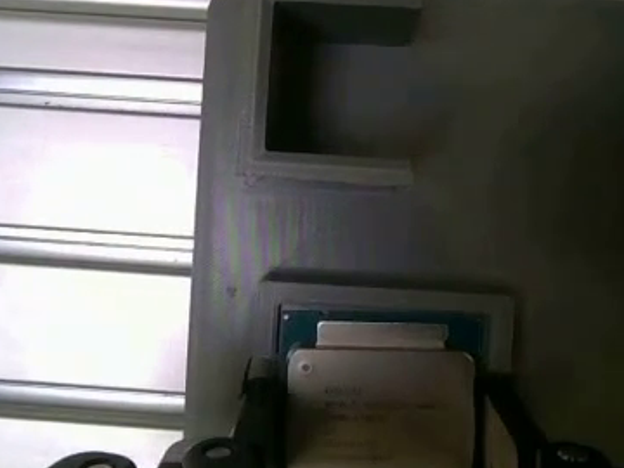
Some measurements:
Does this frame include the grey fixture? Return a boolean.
True
